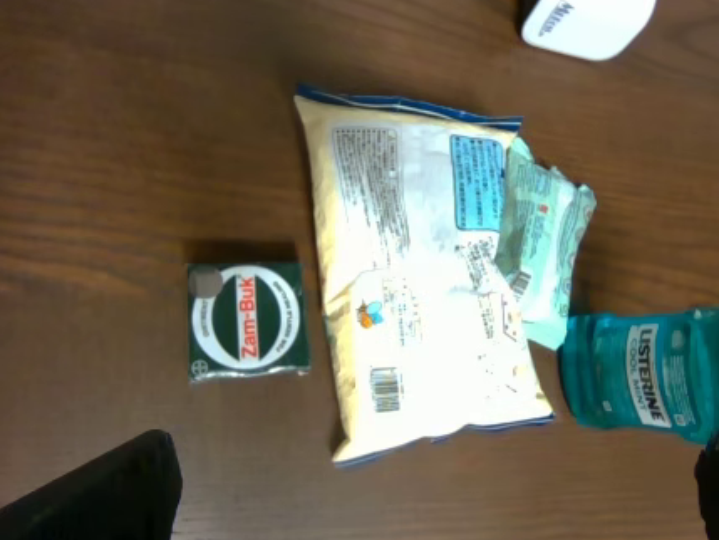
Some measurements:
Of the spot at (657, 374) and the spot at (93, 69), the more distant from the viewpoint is the spot at (93, 69).
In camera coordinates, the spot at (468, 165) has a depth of 11.7 in.
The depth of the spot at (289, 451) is 12.6 in.
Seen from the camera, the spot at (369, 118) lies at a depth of 11.9 in.
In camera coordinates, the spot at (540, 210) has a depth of 13.6 in.
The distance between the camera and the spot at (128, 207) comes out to 12.7 in.
